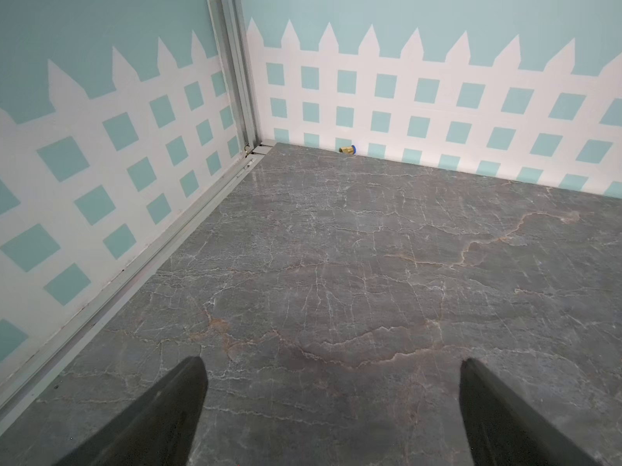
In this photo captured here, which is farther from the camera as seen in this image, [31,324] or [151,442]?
[31,324]

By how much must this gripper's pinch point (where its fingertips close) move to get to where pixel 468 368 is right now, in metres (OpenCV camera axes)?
(0.047, -0.004, -0.009)

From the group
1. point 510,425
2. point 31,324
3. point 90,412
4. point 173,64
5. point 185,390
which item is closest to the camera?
point 510,425

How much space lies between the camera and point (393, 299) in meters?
0.232

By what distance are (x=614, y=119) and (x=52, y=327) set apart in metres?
0.678

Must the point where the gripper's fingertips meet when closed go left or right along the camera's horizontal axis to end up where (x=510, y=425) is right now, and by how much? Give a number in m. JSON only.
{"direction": "right", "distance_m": 0.046}

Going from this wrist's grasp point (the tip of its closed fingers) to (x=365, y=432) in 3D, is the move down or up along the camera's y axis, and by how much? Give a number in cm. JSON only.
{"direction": "down", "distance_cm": 7.2}

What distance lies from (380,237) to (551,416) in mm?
185

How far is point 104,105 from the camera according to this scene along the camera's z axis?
0.899 ft

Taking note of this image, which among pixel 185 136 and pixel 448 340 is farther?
pixel 185 136

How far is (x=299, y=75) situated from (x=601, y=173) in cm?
47.0

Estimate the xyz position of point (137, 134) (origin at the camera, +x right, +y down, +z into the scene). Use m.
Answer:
(-0.198, -0.106, 0.314)

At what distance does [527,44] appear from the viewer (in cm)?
29.7

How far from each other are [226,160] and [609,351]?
518 millimetres

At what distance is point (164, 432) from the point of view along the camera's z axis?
0.272 ft

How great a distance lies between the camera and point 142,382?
7.79 inches

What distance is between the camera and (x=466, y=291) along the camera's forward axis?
0.235m

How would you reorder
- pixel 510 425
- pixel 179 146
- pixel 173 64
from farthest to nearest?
pixel 179 146
pixel 173 64
pixel 510 425

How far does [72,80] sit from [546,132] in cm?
55.3

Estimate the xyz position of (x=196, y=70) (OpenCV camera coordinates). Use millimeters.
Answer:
(-157, -211, 369)

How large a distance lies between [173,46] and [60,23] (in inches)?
4.83

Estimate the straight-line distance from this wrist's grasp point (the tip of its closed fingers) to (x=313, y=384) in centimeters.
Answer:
10.7

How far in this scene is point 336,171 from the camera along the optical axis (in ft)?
1.261

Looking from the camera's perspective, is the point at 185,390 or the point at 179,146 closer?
the point at 185,390

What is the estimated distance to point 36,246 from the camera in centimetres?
24.6

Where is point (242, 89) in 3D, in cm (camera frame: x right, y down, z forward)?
(-11.1, -22.5, 43.8)

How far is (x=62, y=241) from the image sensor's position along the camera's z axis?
0.265m
